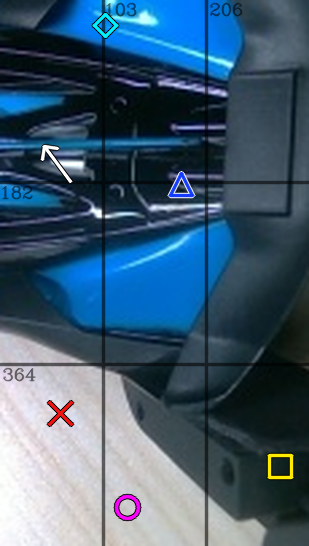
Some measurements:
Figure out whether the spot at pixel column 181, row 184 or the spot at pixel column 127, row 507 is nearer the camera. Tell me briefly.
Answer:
That's the spot at pixel column 181, row 184.
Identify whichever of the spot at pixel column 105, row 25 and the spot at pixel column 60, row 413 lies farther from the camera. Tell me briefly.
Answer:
That would be the spot at pixel column 60, row 413.
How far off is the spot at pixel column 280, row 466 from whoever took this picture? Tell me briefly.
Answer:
Estimated at 66 millimeters.
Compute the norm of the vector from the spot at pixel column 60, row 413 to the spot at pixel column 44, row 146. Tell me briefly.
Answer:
They're about 69 millimeters apart.
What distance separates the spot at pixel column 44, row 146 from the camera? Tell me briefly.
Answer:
Somewhere near 78 millimeters.
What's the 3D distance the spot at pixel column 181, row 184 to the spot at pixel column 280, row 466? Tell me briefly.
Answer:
Best guess: 34 millimeters.
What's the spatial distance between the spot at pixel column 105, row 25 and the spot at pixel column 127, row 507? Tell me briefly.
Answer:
Just about 93 millimeters.
